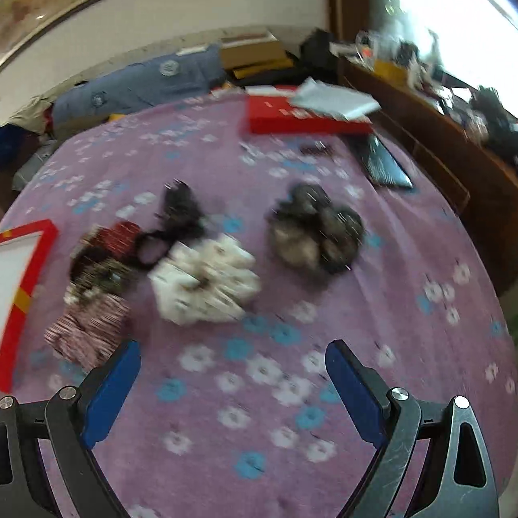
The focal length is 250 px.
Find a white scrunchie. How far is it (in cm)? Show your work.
Position in the image: (204, 282)
Opposite edges: (154, 291), (253, 272)
Span in the image = sqrt((253 - 154)^2 + (291 - 272)^2) = 101 px
Real span: about 8.0 cm
Distance = focal length * real span / span in the image = 250 * 8.0 / 101 = 19.8 cm
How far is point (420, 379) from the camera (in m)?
0.154
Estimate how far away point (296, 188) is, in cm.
22.3
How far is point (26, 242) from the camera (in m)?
0.309
